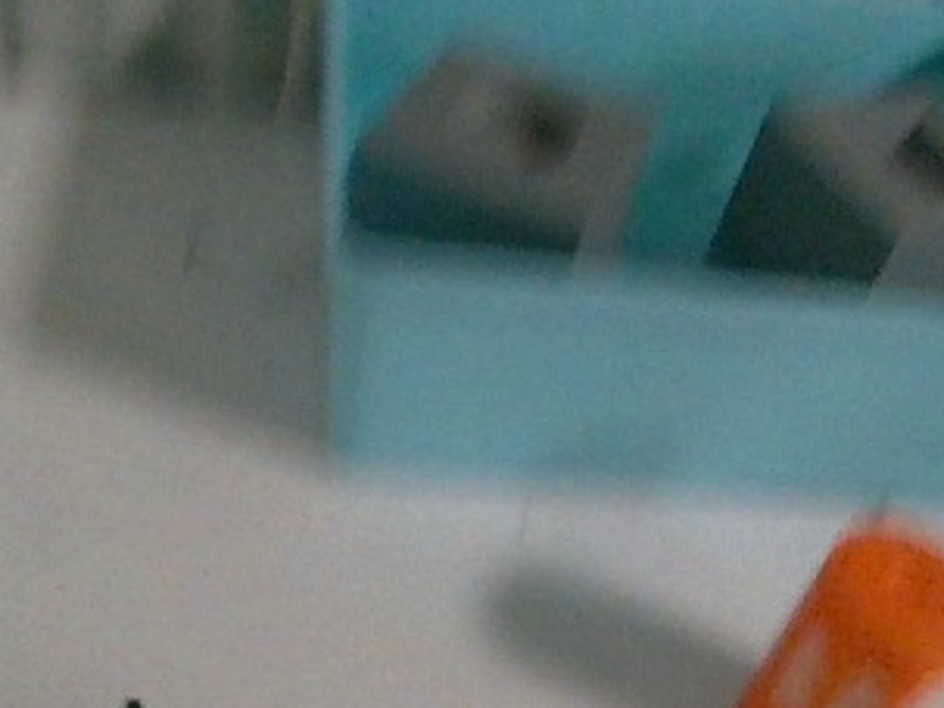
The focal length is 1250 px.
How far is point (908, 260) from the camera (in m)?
0.45
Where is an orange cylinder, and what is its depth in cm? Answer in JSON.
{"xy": [892, 615], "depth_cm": 31.9}
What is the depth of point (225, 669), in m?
0.36
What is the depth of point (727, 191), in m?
0.56
